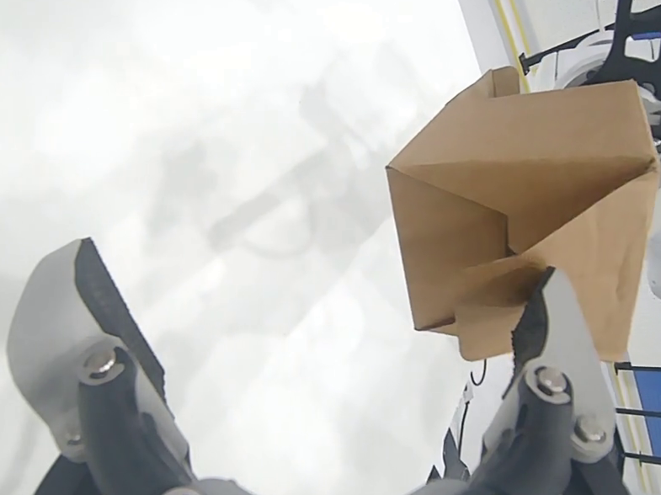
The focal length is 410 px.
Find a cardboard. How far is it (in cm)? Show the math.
Position in the image: (514, 183)
Edges: (393, 213), (651, 214)
Size in the image = √((651 − 393)² + (214 − 213)²) = 258 px
True size ≈ 8.2 cm
Distance = focal length × true size / size in the image = 410 × 8.2 / 258 = 13.0 cm
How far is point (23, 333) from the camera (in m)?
0.081
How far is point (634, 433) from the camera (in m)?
2.938
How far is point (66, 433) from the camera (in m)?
0.076
